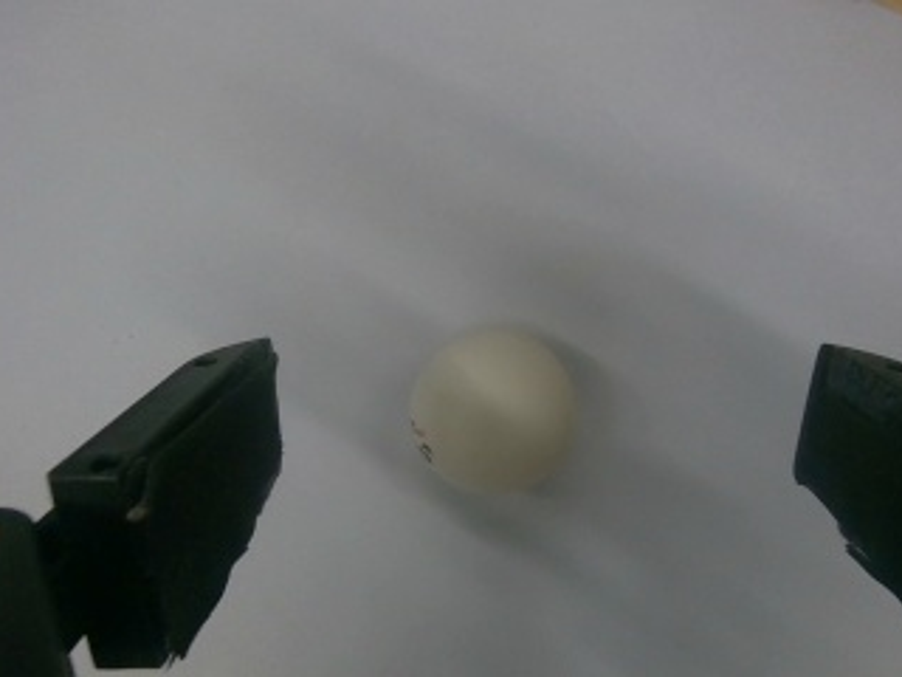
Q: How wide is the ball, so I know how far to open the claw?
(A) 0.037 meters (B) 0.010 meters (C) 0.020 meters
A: A
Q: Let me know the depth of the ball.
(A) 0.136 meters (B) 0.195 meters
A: A
